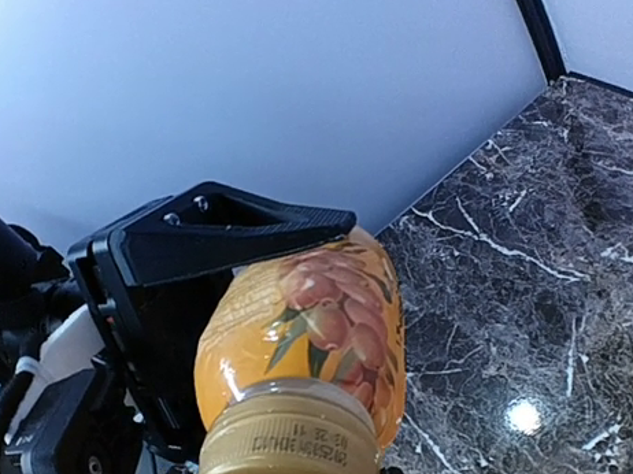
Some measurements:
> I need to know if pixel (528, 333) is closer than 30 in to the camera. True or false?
True
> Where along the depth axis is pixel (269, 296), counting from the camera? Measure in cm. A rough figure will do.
12 cm.
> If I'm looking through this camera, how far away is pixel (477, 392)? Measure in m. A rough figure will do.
It's roughly 0.44 m from the lens.
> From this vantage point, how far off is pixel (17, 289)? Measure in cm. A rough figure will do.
19 cm.
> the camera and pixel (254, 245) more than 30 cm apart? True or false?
False
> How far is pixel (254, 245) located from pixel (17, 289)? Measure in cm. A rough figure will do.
About 12 cm.
